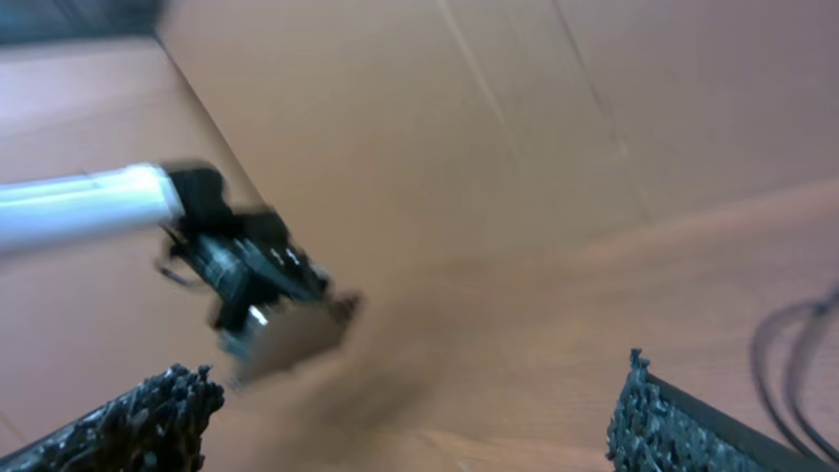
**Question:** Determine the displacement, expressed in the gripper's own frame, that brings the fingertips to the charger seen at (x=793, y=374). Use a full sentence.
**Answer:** The gripper should go 10.5 inches right, 5.6 inches down and 6.3 inches forward.

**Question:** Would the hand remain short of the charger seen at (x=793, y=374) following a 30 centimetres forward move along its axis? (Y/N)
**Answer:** N

